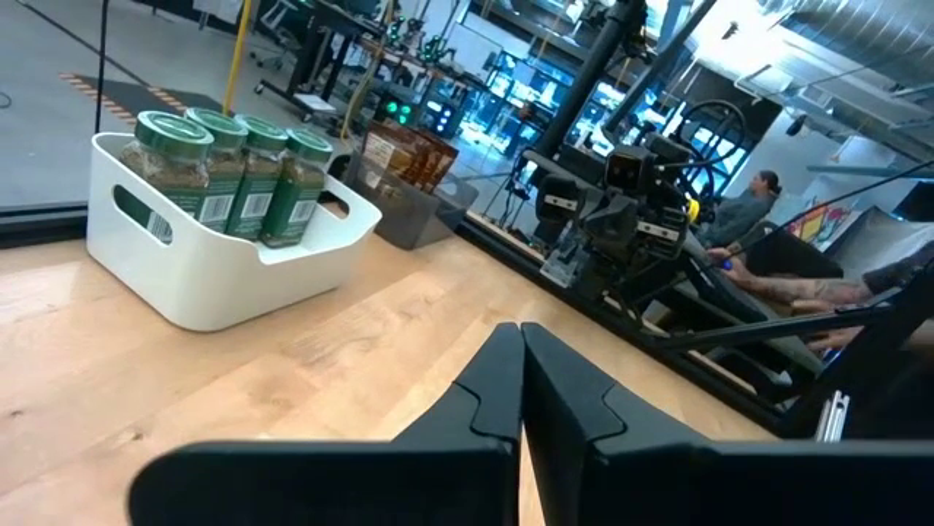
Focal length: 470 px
Report the longest visible dimension of the jar at x=307, y=158. Tell me briefly.
11.2 centimetres end to end.
Is the white tray or the jar at x=307, y=158 the nearer one? Tell me briefly.
The white tray is closer to the camera.
the jar at x=307, y=158, width
Tell me briefly.
Something like 4.1 centimetres.
